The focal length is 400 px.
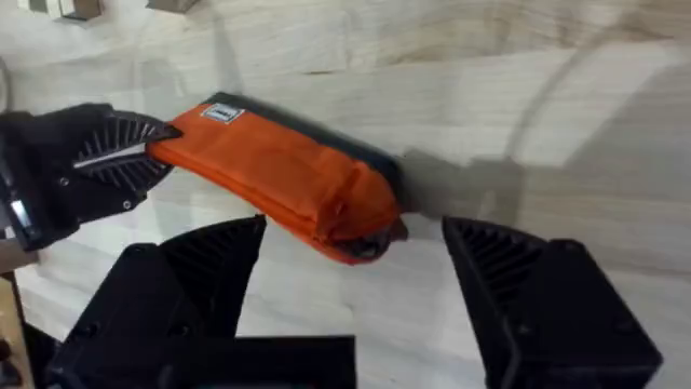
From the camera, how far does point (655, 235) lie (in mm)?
235

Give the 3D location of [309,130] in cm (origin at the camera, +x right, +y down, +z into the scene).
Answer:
(-3.6, -5.2, 35.1)

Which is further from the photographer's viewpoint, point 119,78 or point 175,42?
point 119,78

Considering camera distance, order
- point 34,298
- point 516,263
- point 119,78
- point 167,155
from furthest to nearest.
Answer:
point 34,298
point 119,78
point 167,155
point 516,263

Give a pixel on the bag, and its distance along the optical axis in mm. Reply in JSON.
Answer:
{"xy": [280, 177], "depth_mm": 278}

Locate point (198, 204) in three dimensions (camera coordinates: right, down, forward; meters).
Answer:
(-0.177, 0.019, 0.459)

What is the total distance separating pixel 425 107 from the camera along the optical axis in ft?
0.96

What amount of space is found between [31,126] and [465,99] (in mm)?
314

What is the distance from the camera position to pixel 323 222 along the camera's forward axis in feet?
0.83

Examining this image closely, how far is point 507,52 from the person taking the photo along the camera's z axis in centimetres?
25.8

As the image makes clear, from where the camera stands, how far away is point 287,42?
34.8cm

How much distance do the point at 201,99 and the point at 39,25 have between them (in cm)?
35.5

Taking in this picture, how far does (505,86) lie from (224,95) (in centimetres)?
25.5

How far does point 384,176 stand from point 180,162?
155mm

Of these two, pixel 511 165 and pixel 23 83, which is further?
pixel 23 83

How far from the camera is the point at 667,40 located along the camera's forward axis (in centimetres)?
21.6

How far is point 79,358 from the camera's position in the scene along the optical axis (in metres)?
0.10

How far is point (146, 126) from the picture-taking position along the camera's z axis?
32.0 cm
